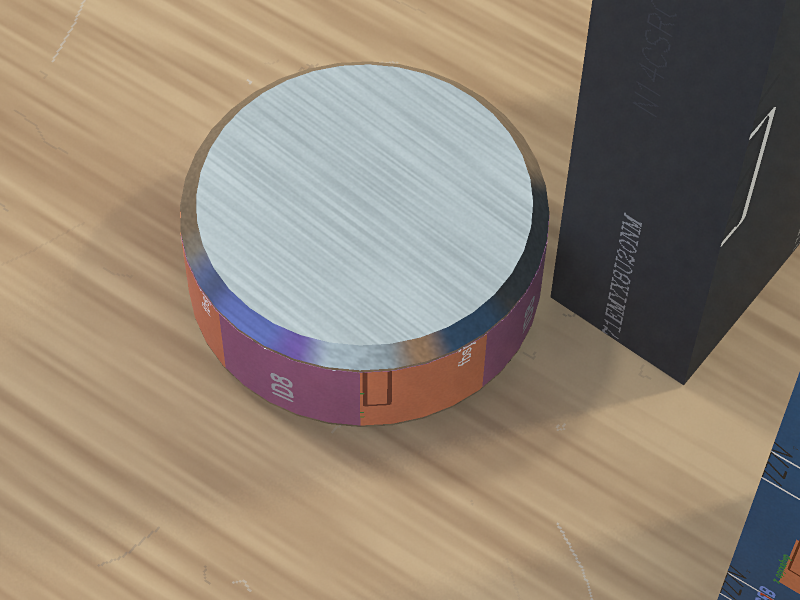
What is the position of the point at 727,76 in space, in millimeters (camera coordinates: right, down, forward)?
(62, -42, 396)

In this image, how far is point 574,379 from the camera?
49.3 centimetres

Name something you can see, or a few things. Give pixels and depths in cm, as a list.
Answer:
- can [364,242]: 47.1 cm

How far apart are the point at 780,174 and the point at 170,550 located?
0.159 m

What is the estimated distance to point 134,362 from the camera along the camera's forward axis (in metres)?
0.494

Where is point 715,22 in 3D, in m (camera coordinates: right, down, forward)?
(0.059, -0.051, 0.387)

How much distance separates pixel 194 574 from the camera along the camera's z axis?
1.530 feet

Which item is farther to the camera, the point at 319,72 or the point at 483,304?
the point at 319,72

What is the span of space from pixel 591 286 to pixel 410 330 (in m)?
0.052

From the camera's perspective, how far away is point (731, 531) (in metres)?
0.473

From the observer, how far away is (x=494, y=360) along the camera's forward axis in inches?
18.90

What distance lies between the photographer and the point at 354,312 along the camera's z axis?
46.1 centimetres

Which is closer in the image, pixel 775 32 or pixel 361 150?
pixel 775 32

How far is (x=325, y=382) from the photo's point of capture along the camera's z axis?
46.5cm

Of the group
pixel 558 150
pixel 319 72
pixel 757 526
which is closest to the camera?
pixel 757 526

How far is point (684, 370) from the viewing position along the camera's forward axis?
48.6 cm

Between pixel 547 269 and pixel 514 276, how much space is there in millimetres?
43
